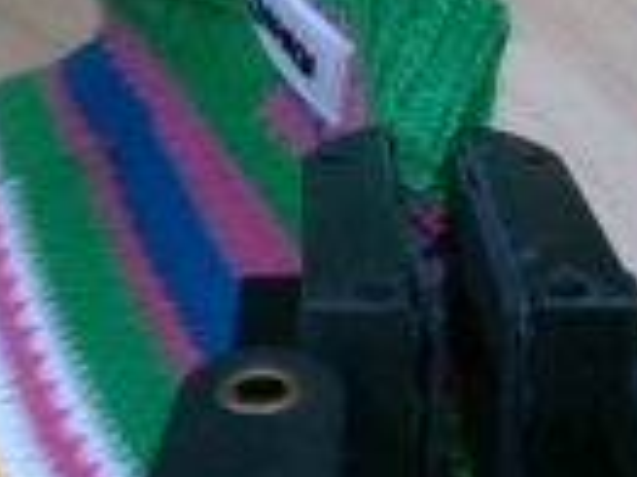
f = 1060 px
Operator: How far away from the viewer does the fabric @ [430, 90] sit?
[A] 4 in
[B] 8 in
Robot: [A]
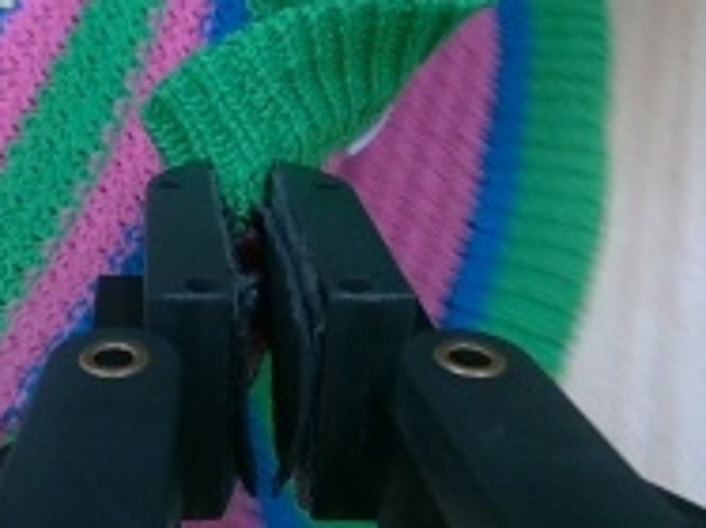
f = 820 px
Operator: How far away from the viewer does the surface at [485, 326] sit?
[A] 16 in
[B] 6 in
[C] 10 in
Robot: [B]
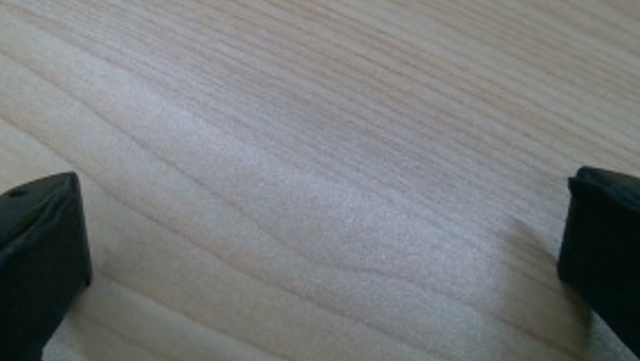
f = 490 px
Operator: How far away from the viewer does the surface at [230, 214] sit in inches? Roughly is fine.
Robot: 4 in
